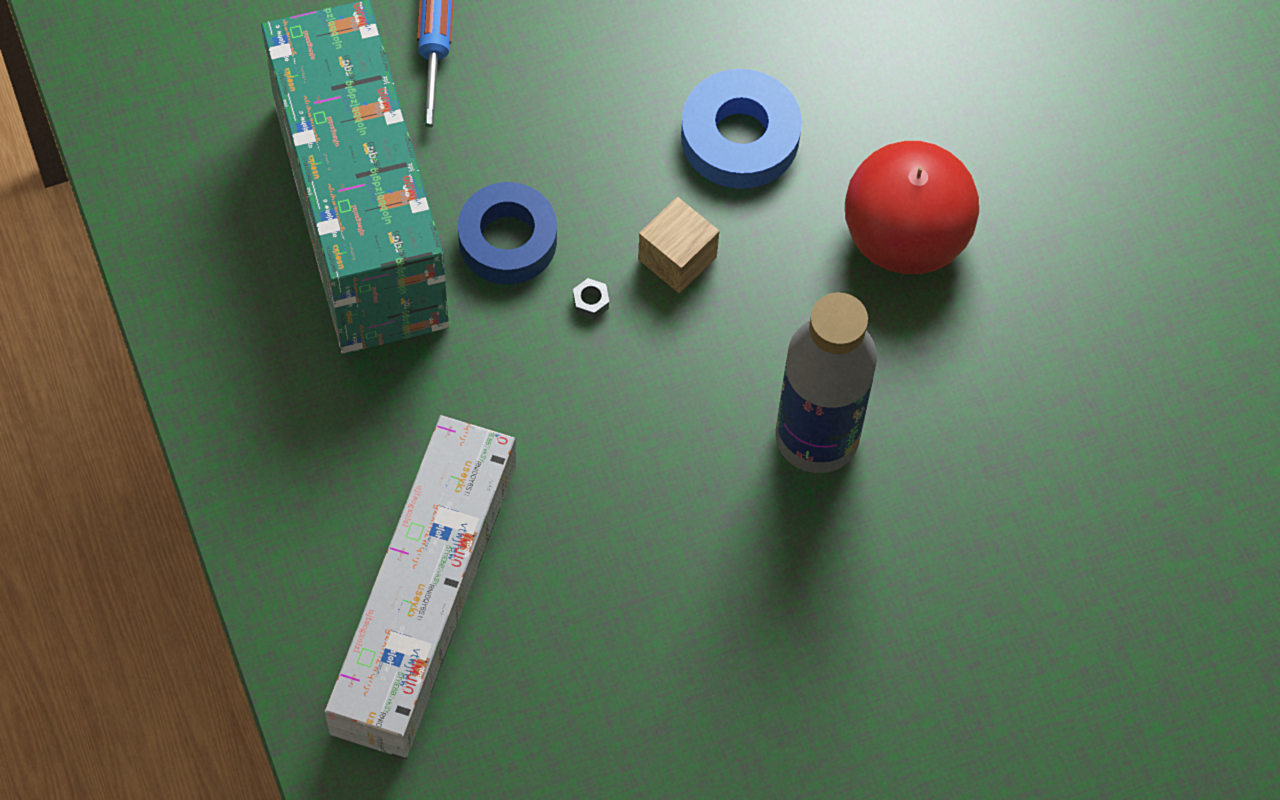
1. gripper aperture needed for the block at pixel (678,245)?
0.04 meters, roughly.
